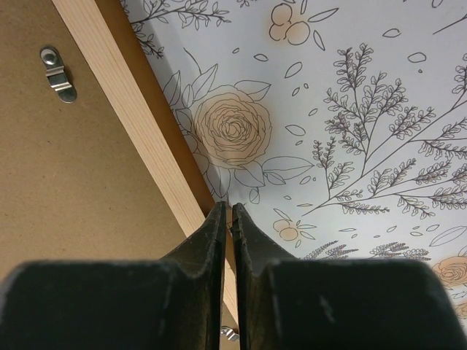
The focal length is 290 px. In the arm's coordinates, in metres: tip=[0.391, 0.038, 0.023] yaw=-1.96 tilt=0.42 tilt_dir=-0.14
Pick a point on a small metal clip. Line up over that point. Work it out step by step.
Small metal clip: pixel (51, 57)
Where the gripper would land: (230, 198)
Gap right in the picture ≈ -0.073 m
Gap up in the picture ≈ 0.074 m
Picture right, in the arm's axes = (cos(yaw), sin(yaw)) = (cos(-1.96), sin(-1.96)) = (-0.379, -0.925)
Picture up, in the arm's axes = (-sin(yaw), cos(yaw)) = (0.925, -0.379)
Move = gap right * picture right + gap up * picture up = -0.073 * (-0.379, -0.925) + 0.074 * (0.925, -0.379) = (0.096, 0.039) m
Target = tip + move = (0.391, 0.038) + (0.096, 0.039) = (0.487, 0.077) m
Distance to move = sqrt(0.096^2 + 0.039^2) = 0.104 m
Lined up before moving (within 0.02 m)? 0.104 >= 0.02, so no
